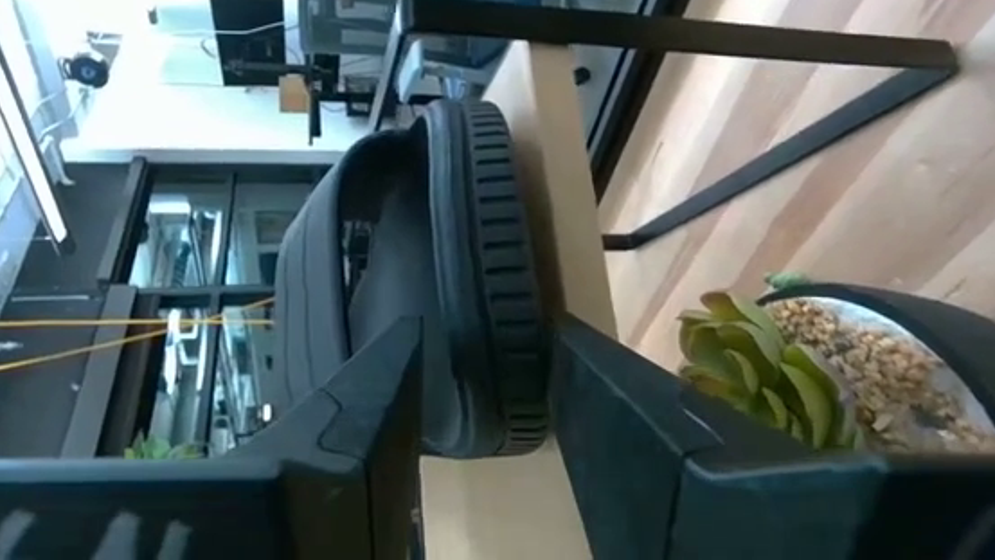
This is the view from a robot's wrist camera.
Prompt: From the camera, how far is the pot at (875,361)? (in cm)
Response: 15.1 centimetres.

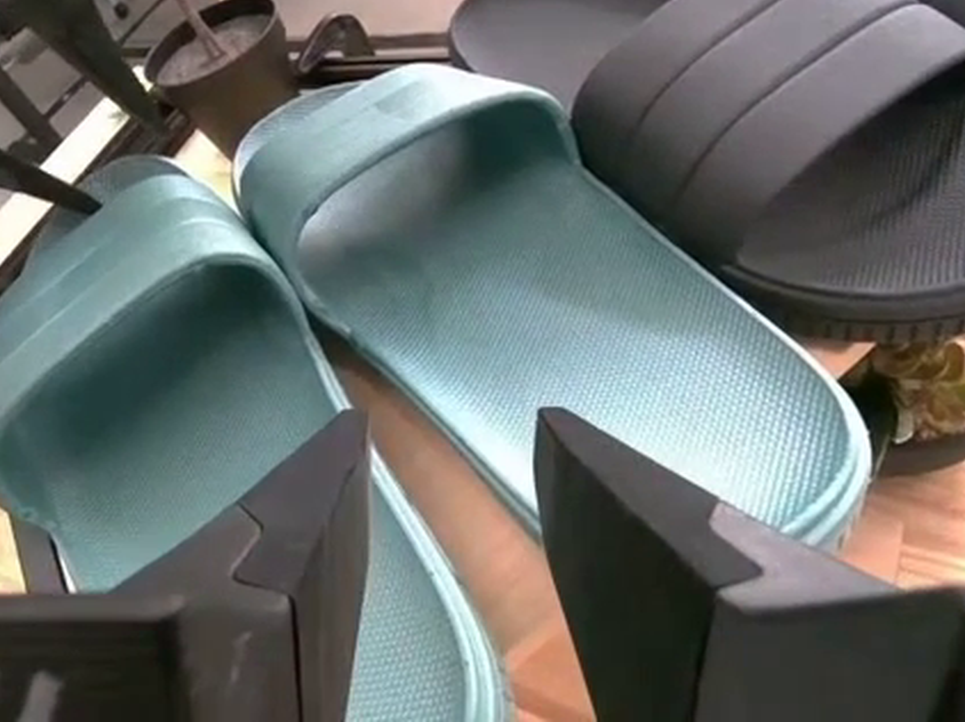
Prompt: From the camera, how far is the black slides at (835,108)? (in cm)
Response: 19.3 centimetres.

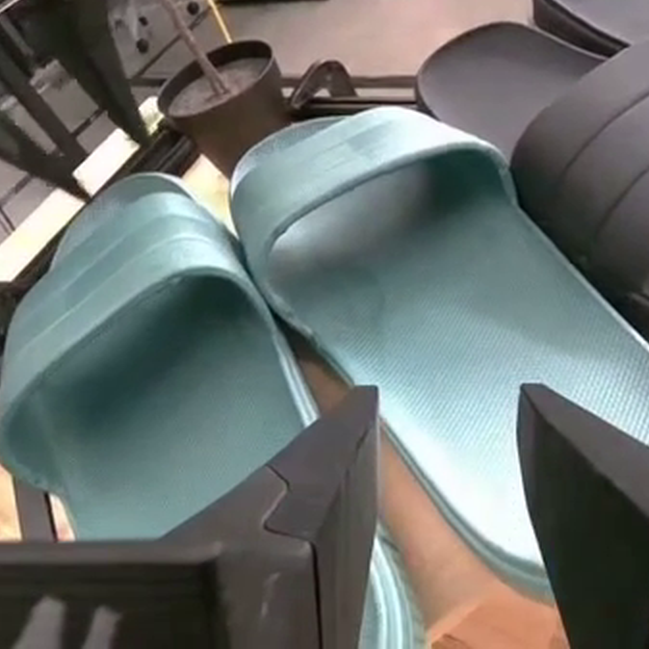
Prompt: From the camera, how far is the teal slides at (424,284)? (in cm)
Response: 23.4 centimetres.

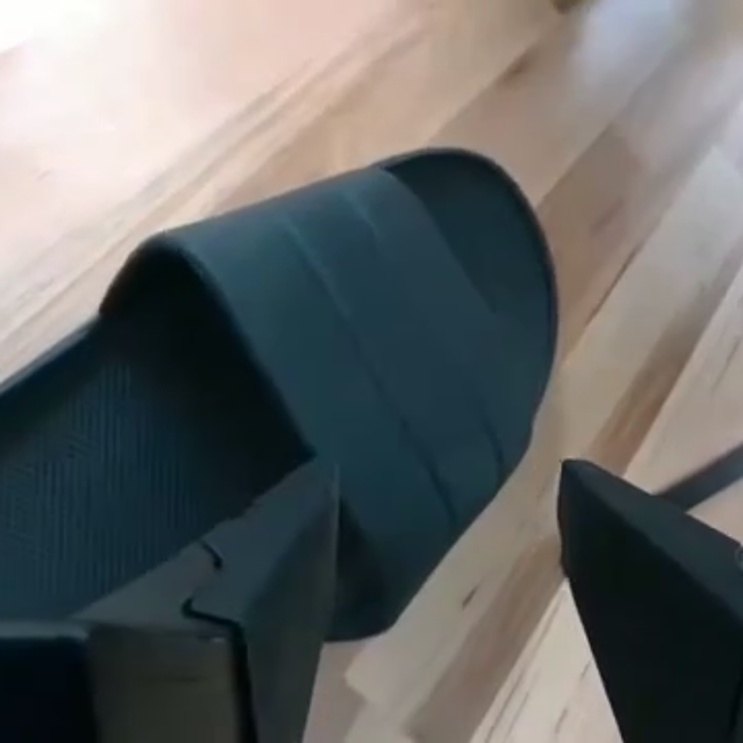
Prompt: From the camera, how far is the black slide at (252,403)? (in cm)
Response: 13.2 centimetres.

